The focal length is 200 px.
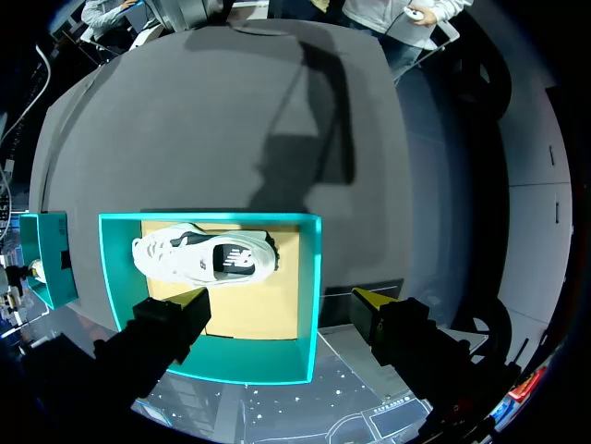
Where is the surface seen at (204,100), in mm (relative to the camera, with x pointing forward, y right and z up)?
(359, -196, 280)

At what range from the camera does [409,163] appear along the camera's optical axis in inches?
16.26

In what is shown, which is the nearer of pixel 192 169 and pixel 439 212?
pixel 192 169

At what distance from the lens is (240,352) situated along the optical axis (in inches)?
13.15

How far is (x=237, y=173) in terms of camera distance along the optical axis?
37.5 centimetres

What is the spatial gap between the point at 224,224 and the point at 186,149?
188 millimetres

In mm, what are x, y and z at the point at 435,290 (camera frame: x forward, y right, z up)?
(1056, 1059, -502)

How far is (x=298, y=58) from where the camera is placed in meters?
0.374

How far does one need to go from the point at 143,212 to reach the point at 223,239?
0.819ft

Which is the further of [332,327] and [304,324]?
[332,327]

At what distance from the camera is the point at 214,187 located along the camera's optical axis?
1.219 feet

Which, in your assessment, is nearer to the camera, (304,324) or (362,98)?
(304,324)

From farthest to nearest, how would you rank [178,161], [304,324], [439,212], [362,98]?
[439,212] → [362,98] → [178,161] → [304,324]

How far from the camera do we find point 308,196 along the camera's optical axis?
0.390 metres

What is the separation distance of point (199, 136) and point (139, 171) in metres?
0.170

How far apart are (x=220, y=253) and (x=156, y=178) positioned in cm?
23.3

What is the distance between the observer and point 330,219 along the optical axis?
396 mm

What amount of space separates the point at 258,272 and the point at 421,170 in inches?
52.21

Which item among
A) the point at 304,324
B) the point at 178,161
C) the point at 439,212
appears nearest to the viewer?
the point at 304,324

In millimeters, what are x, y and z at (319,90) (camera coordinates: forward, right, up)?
(383, 71, 309)

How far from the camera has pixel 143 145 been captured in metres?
0.349

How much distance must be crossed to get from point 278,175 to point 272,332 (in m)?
0.341

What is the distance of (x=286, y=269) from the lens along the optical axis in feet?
1.275
